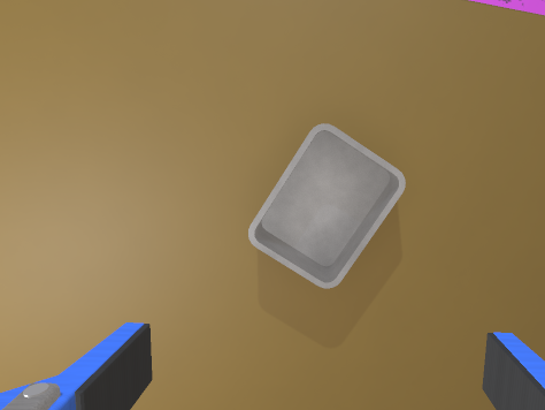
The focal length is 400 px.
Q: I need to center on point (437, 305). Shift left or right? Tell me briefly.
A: Going by the photo, right.
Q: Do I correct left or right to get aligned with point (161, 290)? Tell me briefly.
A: My answer: left.
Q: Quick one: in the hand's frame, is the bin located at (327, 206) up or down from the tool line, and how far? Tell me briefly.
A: Nudge it 0.5 cm up.
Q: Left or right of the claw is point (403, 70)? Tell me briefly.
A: Pretty sure it's right.
